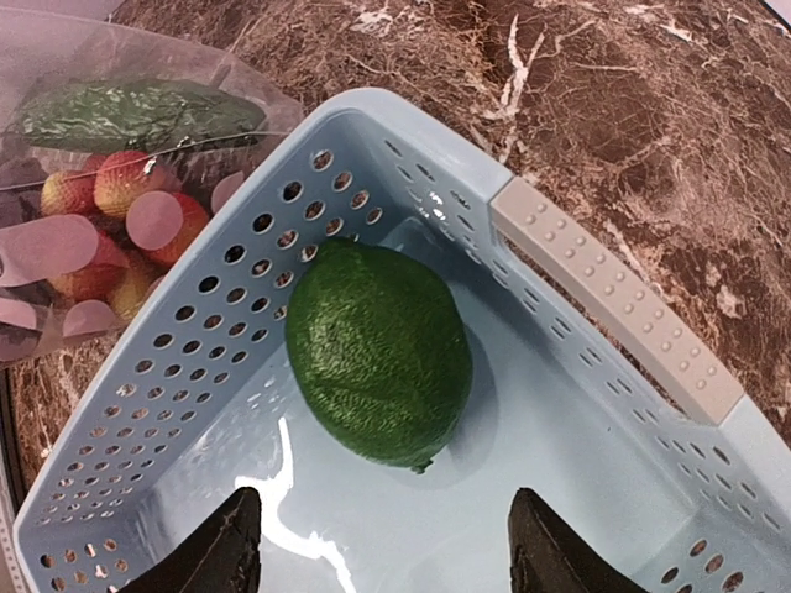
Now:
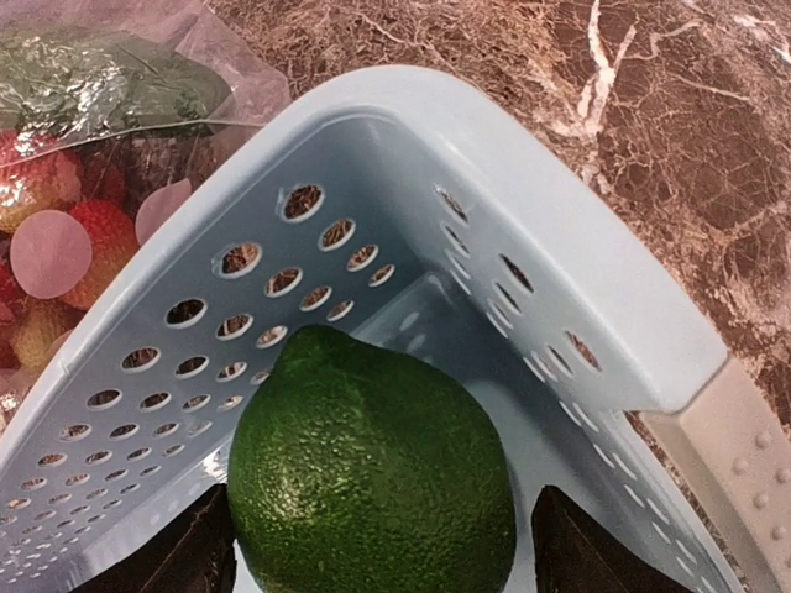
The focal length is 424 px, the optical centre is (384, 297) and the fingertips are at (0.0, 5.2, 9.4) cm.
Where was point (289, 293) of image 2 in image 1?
[318, 219]
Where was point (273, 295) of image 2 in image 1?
[309, 220]
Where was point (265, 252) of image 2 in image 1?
[304, 188]
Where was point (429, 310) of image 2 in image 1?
[410, 241]
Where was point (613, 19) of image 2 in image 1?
[527, 31]
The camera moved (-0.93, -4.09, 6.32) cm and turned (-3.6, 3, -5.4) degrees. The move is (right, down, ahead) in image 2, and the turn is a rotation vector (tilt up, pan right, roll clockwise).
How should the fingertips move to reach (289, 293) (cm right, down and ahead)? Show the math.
Match in image 1: (318, 219)
Lens distortion: small
Corrected for the turn = (318, 219) rotated by (3.6, -3, 5.4) degrees = (303, 183)
Parallax in y = 183 − 293 = -110 px
Pixels from centre = 183 − 297 = -114 px
Depth = (focal length × move down − pixels from centre × move ahead) / parallax = (424 × (-4.09) − (-114) × 6.32) / (-110) = (-1734.16 − (-720.48)) / (-110) = -1013.68 / (-110) = 9.2 cm
Right of the camera = (x − centre x) × depth / focal length = (289 − 384) × 9.2 / 424 = -2.1 cm
Down from the camera = (y − centre y) × depth / focal length = (293 − 297) × 9.2 / 424 = -0.1 cm
From the fingertips = (right, down, depth) − fingertips = (-2.1, -0.1, 9.2) − (0.0, 5.2, 9.4) = (-2.1, -5.3, -0.2) cm
Would the fingertips close on that exact spot? no
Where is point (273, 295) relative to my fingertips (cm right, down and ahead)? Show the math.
Match in image 1: (309, 220)
Lens distortion: small
Corrected for the turn = (309, 220) rotated by (3.6, -3, 5.4) degrees = (294, 183)
Parallax in y = 183 − 295 = -112 px
Pixels from centre = 183 − 297 = -114 px
Depth = (focal length × move down − pixels from centre × move ahead) / parallax = (424 × (-4.09) − (-114) × 6.32) / (-112) = (-1734.16 − (-720.48)) / (-112) = -1013.68 / (-112) = 9.1 cm
Right of the camera = (x − centre x) × depth / focal length = (273 − 384) × 9.1 / 424 = -2.4 cm
Down from the camera = (y − centre y) × depth / focal length = (295 − 297) × 9.1 / 424 = 0.0 cm
From the fingertips = (right, down, depth) − fingertips = (-2.4, 0.0, 9.1) − (0.0, 5.2, 9.4) = (-2.4, -5.2, -0.3) cm
Would the fingertips close on that exact spot? no
